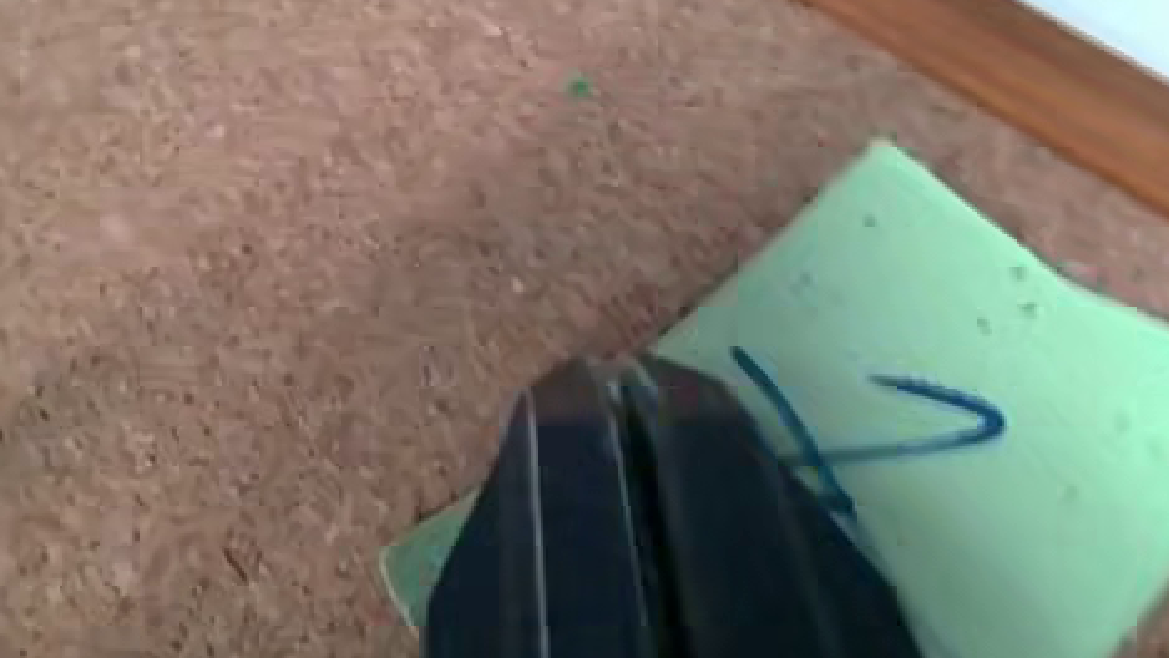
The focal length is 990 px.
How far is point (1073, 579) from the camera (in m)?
0.091
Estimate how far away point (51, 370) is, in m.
0.109
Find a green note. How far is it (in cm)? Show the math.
Position in the image: (998, 472)
Edges: (749, 265), (1158, 599)
Apparent size = sqrt((1158 - 749)^2 + (599 - 265)^2) = 528 px
Real size: about 5.1 cm
Distance = focal length * real size / apparent size = 990 * 5.1 / 528 = 9.6 cm
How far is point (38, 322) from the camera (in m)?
0.113
